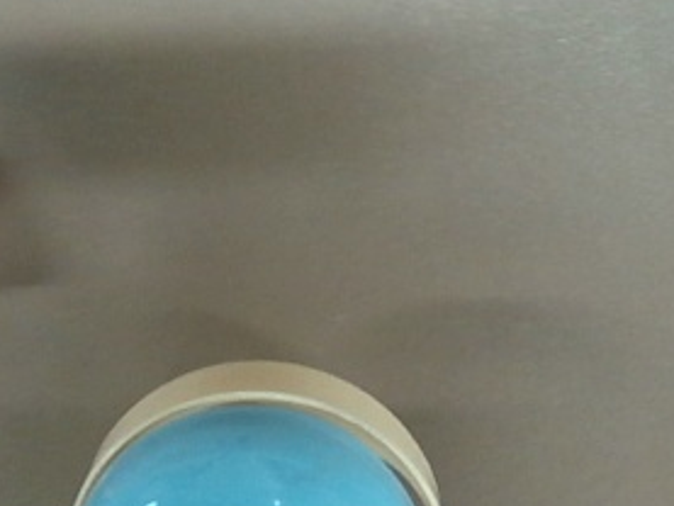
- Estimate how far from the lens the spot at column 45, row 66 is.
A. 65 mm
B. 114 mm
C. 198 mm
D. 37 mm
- C
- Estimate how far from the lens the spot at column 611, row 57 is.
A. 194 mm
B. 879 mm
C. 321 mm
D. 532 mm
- A
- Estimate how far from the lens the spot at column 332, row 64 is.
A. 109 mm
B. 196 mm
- B
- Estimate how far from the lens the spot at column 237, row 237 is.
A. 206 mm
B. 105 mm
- A
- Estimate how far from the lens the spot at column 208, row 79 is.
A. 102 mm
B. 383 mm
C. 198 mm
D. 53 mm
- C
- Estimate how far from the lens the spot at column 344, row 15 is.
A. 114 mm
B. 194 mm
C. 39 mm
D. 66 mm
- B
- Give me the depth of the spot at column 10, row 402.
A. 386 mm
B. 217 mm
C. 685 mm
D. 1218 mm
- B
